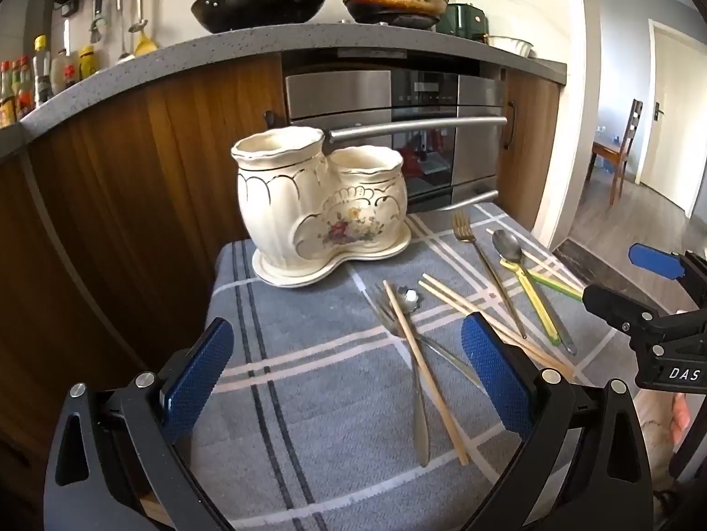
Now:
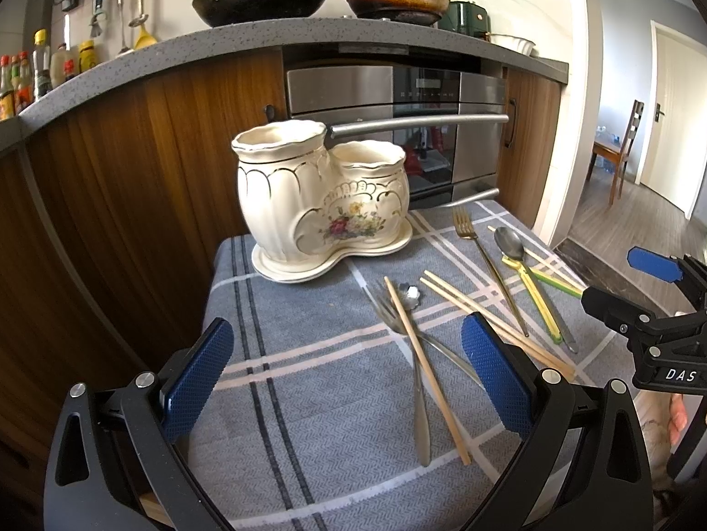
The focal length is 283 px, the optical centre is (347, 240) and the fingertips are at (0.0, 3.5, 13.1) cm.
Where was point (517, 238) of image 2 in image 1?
[515, 240]
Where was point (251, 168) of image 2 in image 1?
[251, 175]
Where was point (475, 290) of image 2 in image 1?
[473, 292]
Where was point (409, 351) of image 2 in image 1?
[407, 354]
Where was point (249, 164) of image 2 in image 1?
[249, 171]
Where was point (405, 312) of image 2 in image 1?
[404, 316]
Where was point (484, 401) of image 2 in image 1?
[483, 401]
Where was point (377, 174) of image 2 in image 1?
[375, 179]
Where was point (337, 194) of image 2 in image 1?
[336, 200]
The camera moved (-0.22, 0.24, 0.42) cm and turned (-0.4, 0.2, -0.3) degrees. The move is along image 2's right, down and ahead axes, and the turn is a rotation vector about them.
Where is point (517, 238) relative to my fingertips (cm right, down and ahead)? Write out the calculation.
Match in image 1: (515, 240)
Lens distortion: too large to triangulate
Estimated depth ≈ 29.6 cm
Right of the camera ≈ 20.4 cm
Down from the camera ≈ -0.2 cm
From the fingertips = (right, down, depth) - fingertips = (20.4, -0.2, 29.6) - (0.0, 3.5, 13.1) = (20.4, -3.7, 16.5) cm
Between the fingers? no
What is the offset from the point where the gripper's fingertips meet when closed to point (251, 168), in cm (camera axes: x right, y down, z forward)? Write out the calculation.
Match in image 1: (251, 175)
Lens distortion: small
With the camera's turn undone = (251, 175) rotated by (0.4, -0.2, 0.3) degrees = (250, 172)
Shift in y = 172 - 168 = 4 px, too small to triangulate
Estimated depth ≈ 21.4 cm
Right of the camera ≈ -7.8 cm
Down from the camera ≈ -5.8 cm
From the fingertips = (right, down, depth) - fingertips = (-7.8, -5.8, 21.4) - (0.0, 3.5, 13.1) = (-7.8, -9.3, 8.3) cm
Between the fingers? no
